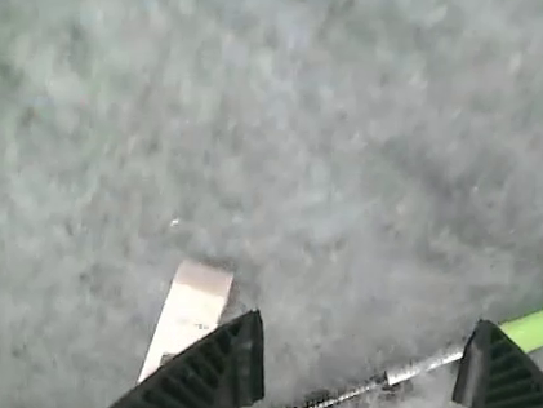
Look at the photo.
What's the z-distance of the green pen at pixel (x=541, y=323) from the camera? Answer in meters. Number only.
0.165

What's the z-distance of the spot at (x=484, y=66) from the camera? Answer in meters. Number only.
0.152

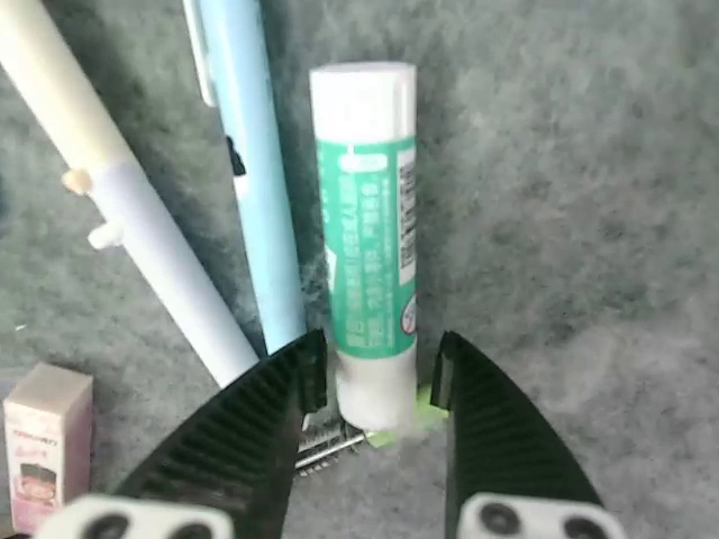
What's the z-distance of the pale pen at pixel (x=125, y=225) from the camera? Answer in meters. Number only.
0.115

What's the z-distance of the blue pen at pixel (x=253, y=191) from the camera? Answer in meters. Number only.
0.107

